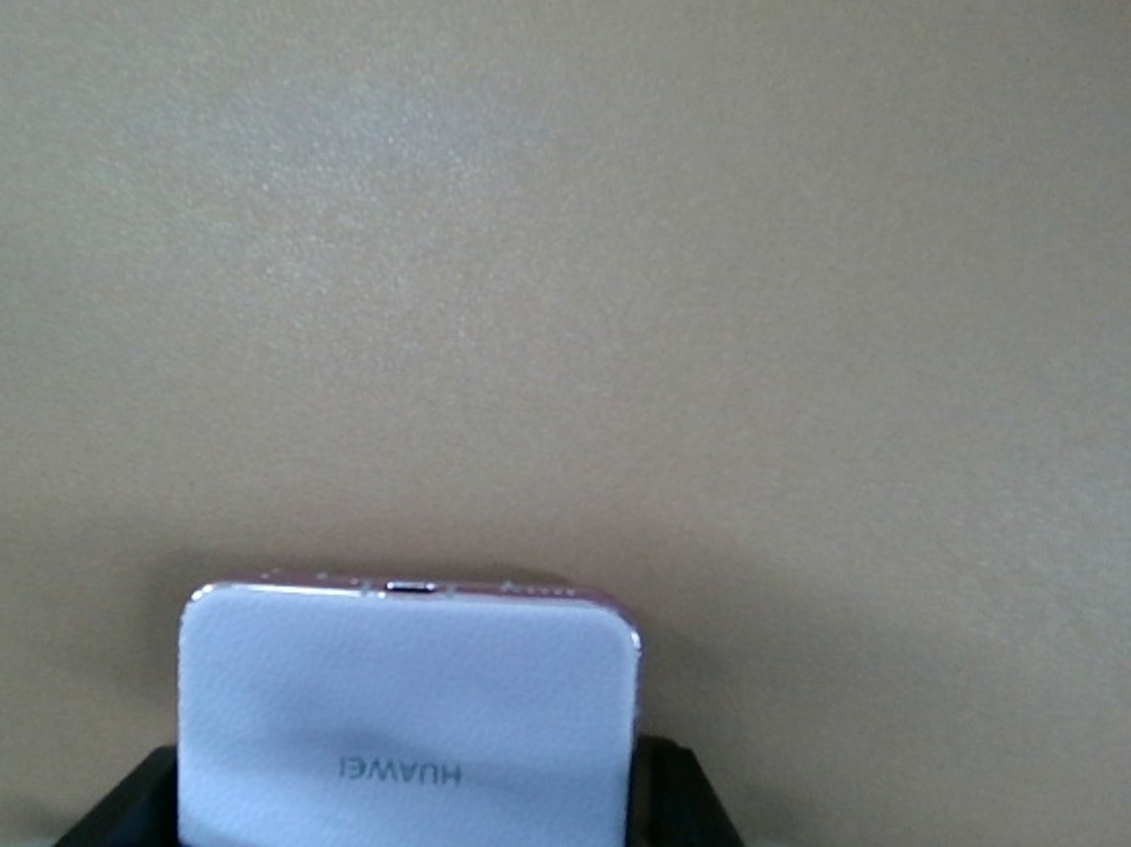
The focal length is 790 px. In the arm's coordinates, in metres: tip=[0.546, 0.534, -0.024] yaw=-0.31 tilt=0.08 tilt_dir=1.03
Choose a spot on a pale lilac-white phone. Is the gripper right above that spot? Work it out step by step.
Pale lilac-white phone: pixel (408, 795)
Spot straight below the gripper: (432, 768)
Error right in the image ≈ -0.001 m
Error up in the image ≈ 0.011 m (measured parallel to the ground, though from here the point appears below the landing spot)
Image right, in the arm's axes = (cos(yaw), sin(yaw)) = (cos(-0.31), sin(-0.31)) = (0.952, -0.305)
Image up, in the arm's axes = (-sin(yaw), cos(yaw)) = (0.305, 0.952)
Move = error right × image right + error up × image up = -0.001 × (0.952, -0.305) + 0.011 × (0.305, 0.952) = (0.002, 0.011) m
New position = tip + move = (0.546, 0.534) + (0.002, 0.011) = (0.548, 0.545) m
Length of the move = √(0.002² + 0.011²) = 0.011 m
Lined up (within 0.02 m)? 0.011 < 0.02, so yes
